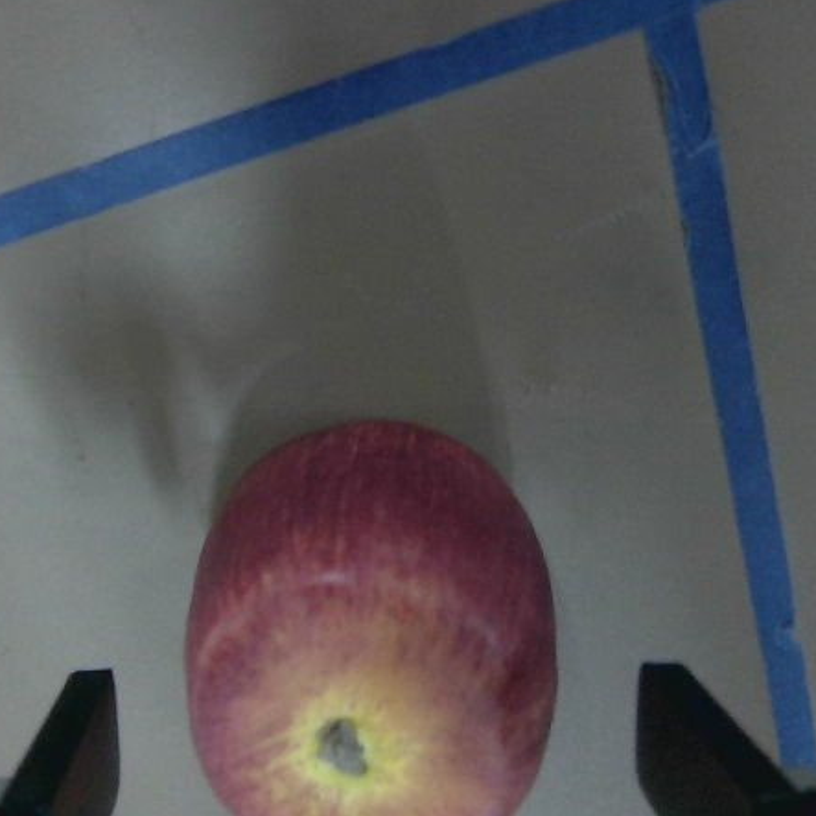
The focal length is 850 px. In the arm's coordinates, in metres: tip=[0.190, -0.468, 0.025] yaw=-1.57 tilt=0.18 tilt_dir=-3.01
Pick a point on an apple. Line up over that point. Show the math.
Apple: pixel (371, 625)
Spot straight below the gripper: (371, 685)
Error right in the picture ≈ -0.002 m
Error up in the picture ≈ 0.024 m
Picture right, in the arm's axes = (cos(yaw), sin(yaw)) = (cos(-1.57), sin(-1.57)) = (0.001, -1.000)
Picture up, in the arm's axes = (-sin(yaw), cos(yaw)) = (1.000, 0.001)
Move = error right × picture right + error up × picture up = -0.002 × (0.001, -1.000) + 0.024 × (1.000, 0.001) = (0.024, 0.002) m
Goal = tip + move = (0.190, -0.468) + (0.024, 0.002) = (0.214, -0.466) m
Distance to move = √(0.024² + 0.002²) = 0.024 m
Lined up to begin with (within 0.02 m)? 0.024 ≥ 0.02, so no
